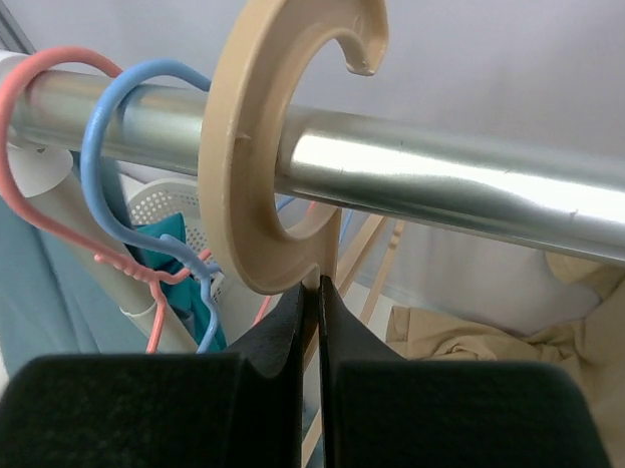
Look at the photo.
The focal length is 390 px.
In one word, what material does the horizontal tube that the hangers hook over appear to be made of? Metal
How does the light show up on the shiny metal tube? As bright, glossy reflections
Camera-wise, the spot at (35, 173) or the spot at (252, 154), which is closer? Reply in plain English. It's the spot at (252, 154).
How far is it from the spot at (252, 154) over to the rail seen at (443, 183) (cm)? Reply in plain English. The distance is about 3.8 cm.
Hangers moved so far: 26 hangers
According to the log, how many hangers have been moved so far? 26 hangers
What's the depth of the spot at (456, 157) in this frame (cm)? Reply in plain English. The spot at (456, 157) sits about 7.7 cm away.
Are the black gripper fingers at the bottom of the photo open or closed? The gripper's fingers are closed, or very nearly so.
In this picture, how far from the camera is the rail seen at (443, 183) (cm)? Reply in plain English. It's about 7.7 cm away.
